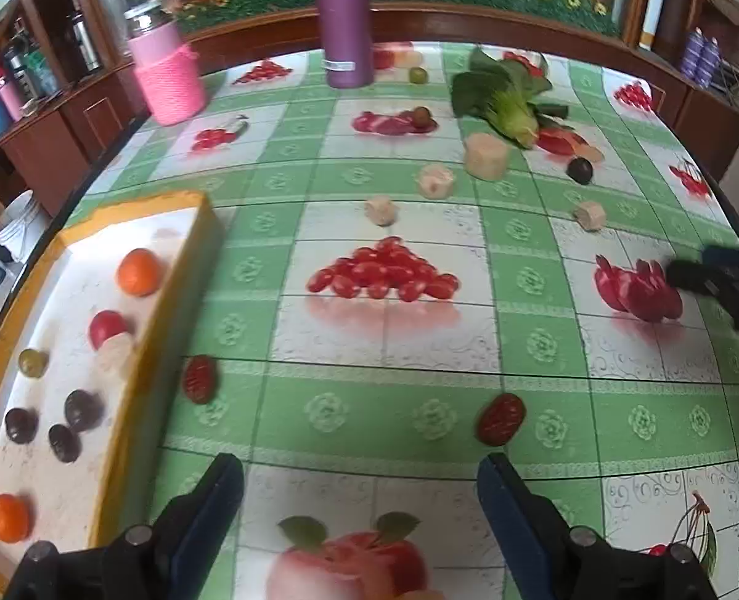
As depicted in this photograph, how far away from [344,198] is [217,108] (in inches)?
11.62

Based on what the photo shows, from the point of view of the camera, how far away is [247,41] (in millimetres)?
975

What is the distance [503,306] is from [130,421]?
22.2cm

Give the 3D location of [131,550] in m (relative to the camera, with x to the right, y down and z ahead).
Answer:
(-0.051, 0.051, 0.055)

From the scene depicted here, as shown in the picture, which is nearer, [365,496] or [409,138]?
[365,496]

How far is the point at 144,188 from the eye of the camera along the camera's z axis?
338mm

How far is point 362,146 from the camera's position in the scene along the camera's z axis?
1.113ft

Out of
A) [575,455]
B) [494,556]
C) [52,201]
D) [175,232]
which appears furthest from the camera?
[52,201]

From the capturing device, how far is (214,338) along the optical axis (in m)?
0.224

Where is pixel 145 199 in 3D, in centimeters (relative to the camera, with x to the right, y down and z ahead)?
(-17.2, -8.5, 25.2)

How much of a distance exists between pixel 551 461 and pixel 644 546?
0.083 m

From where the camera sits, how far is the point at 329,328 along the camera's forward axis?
22.4 cm

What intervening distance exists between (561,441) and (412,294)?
0.125m

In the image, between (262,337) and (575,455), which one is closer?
(575,455)

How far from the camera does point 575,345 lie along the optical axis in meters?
0.211

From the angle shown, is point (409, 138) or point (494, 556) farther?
point (409, 138)

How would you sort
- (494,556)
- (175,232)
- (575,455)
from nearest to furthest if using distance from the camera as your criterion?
(494,556) < (575,455) < (175,232)

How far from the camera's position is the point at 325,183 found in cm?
30.8

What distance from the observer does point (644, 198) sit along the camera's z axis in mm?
303

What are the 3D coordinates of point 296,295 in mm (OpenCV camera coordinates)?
(-47, -3, 239)

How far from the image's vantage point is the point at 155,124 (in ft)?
1.456

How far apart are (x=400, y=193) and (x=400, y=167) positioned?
0.127 ft

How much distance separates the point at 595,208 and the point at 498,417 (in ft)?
0.630
